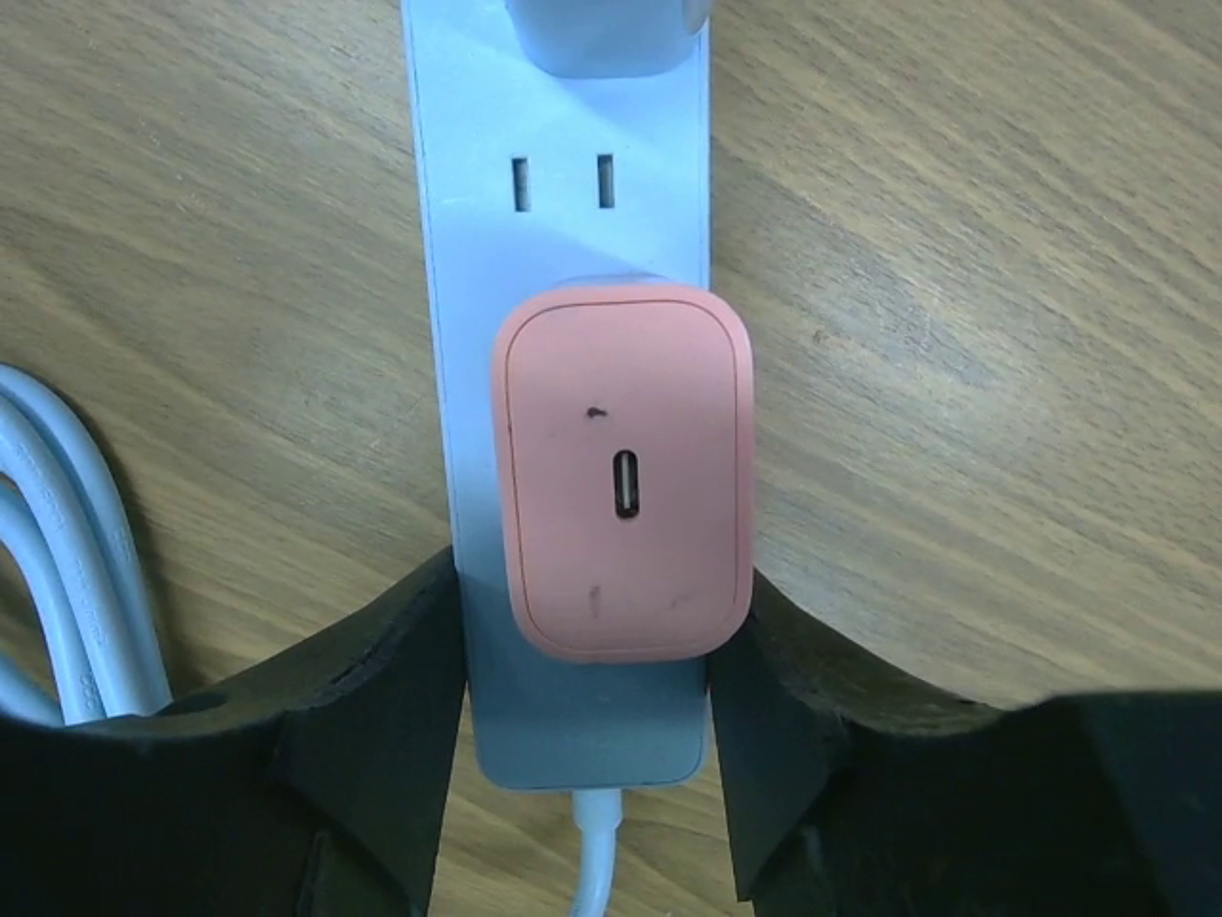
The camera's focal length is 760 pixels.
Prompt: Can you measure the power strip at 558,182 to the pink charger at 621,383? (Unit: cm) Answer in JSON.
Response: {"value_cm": 3.6}

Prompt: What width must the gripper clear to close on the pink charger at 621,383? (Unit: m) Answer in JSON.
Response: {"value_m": 0.030}

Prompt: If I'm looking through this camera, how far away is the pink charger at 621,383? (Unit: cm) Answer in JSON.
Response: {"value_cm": 8.8}

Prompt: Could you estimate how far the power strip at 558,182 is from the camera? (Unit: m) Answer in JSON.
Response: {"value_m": 0.105}

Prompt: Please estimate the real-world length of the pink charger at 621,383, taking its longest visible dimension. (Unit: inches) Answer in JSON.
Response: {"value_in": 1.8}

